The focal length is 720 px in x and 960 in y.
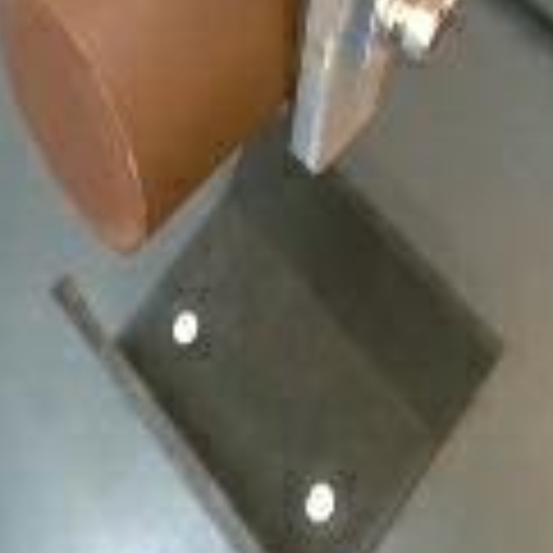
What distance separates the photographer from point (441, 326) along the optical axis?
0.279 m

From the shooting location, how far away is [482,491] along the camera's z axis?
295 millimetres

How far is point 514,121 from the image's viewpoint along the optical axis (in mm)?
334

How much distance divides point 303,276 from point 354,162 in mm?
51

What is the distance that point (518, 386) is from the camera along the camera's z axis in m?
0.305

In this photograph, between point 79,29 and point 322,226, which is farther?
point 322,226

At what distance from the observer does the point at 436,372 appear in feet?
0.939

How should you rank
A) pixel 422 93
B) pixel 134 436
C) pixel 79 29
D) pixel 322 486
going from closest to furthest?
pixel 79 29, pixel 322 486, pixel 134 436, pixel 422 93

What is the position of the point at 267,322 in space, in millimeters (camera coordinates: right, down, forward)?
(-4, 14, 307)

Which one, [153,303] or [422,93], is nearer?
[153,303]

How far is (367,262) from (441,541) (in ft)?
0.277

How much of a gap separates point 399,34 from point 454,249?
21.2 cm

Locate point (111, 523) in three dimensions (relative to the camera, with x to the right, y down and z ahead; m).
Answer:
(-0.068, 0.076, 0.297)

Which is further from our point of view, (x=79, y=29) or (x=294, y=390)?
(x=294, y=390)

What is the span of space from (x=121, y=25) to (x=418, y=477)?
0.216 m

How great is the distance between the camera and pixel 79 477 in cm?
30.1

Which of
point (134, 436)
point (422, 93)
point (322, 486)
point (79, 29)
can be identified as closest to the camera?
point (79, 29)

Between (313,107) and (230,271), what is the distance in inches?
7.47

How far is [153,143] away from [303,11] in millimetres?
34

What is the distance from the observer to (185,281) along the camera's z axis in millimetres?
313

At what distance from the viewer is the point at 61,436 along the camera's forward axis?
0.305 meters

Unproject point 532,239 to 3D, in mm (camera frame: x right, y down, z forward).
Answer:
(109, -12, 320)

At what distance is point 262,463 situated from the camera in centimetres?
29.3
